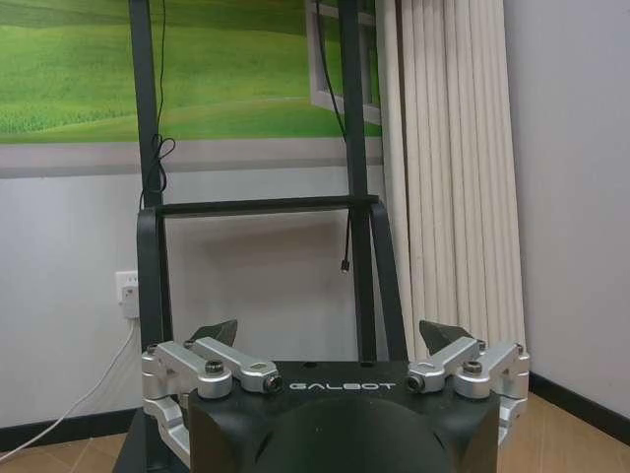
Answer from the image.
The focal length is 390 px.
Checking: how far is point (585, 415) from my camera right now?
94.6 centimeters

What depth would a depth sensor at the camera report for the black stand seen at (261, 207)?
78.8 centimeters

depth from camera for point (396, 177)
101.5 centimeters

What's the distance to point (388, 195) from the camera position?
106.1 centimeters

